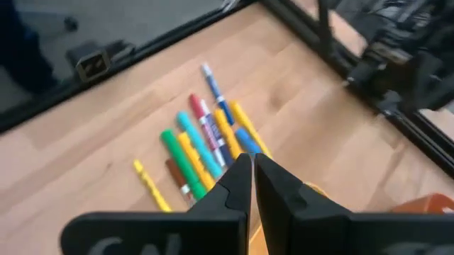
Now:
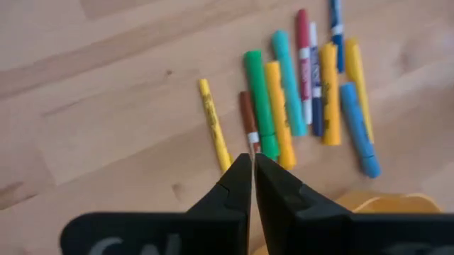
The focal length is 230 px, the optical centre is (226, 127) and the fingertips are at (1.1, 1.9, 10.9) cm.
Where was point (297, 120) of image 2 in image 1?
[212, 165]
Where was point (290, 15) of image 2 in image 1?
[185, 100]
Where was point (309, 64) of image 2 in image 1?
[208, 126]
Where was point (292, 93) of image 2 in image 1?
[202, 149]
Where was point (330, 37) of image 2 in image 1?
[216, 105]
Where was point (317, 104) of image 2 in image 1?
[224, 150]
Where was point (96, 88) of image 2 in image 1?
[53, 196]
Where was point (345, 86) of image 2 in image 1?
[238, 131]
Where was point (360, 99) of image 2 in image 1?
[252, 136]
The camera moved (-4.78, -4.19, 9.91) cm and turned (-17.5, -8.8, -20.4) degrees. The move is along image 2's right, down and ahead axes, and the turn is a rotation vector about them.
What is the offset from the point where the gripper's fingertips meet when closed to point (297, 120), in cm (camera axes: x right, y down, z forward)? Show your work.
In image 1: (212, 165)
Lens distortion: small
Corrected for the turn = (212, 165) rotated by (17.5, 8.8, 20.4) degrees = (247, 95)
Disparity in x = 247 - 297 = -50 px
Pixels from centre = 247 - 226 = 21 px
Depth = (focal length * move right - pixels from centre * move ahead) / disparity = (230 * (-4.78) - 21 * 9.91) / (-50) = (-1099.4 - 208.11) / (-50) = -1307.51 / (-50) = 26.2 cm
Right of the camera = (x - centre x) * depth / focal length = (297 - 226) * 26.2 / 230 = 8.1 cm
Down from the camera = (y - centre y) * depth / focal length = (120 - 127) * 26.2 / 230 = -0.8 cm
From the fingertips = (right, down, depth) - fingertips = (8.1, -0.8, 26.2) - (1.1, 1.9, 10.9) = (7.0, -2.7, 15.3) cm
If I closed now, would that point be between the fingertips? no
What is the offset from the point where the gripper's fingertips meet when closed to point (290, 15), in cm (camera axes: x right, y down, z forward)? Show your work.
In image 1: (185, 100)
Lens distortion: small
Corrected for the turn = (185, 100) rotated by (17.5, 8.8, 20.4) degrees = (244, 18)
Disparity in x = 244 - 290 = -46 px
Pixels from centre = 244 - 226 = 18 px
Depth = (focal length * move right - pixels from centre * move ahead) / disparity = (230 * (-4.78) - 18 * 9.91) / (-46) = (-1099.4 - 178.38) / (-46) = -1277.78 / (-46) = 27.8 cm
Right of the camera = (x - centre x) * depth / focal length = (290 - 226) * 27.8 / 230 = 7.7 cm
Down from the camera = (y - centre y) * depth / focal length = (15 - 127) * 27.8 / 230 = -13.5 cm
From the fingertips = (right, down, depth) - fingertips = (7.7, -13.5, 27.8) - (1.1, 1.9, 10.9) = (6.6, -15.4, 16.9) cm
If I closed now, would that point be between the fingertips? no
